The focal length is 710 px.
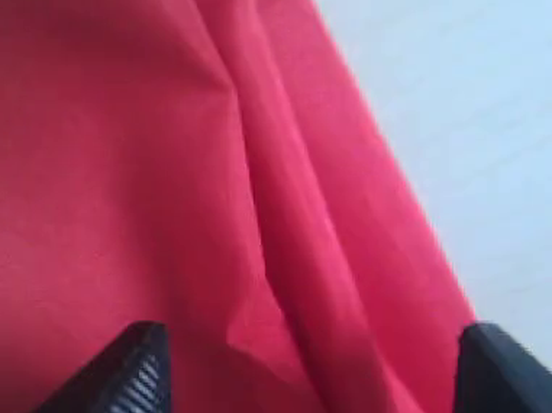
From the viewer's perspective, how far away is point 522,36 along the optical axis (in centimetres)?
13.8

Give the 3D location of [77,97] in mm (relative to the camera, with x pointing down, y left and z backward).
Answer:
(-21, 38, -137)

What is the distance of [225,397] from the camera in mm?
147

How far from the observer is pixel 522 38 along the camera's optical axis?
138 mm

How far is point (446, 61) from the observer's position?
140 millimetres

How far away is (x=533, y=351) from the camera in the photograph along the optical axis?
153 mm

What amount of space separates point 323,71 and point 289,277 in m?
0.041

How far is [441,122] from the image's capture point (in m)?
0.143

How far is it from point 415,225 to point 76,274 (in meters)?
0.068

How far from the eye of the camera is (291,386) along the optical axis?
146 mm

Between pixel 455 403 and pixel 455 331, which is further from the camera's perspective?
pixel 455 331

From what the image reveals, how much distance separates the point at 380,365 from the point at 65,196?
71 mm

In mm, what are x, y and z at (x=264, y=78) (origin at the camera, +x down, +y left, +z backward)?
(-24, 2, -131)

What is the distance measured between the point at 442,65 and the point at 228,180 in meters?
0.048

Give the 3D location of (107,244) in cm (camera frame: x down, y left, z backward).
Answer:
(0.7, 3.3, -14.4)

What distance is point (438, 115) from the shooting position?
0.469 ft

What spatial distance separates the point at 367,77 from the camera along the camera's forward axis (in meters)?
0.140

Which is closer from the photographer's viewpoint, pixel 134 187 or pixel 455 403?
pixel 455 403

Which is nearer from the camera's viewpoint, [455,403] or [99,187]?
[455,403]

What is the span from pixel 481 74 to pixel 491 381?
66mm

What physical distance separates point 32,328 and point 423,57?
0.309 ft
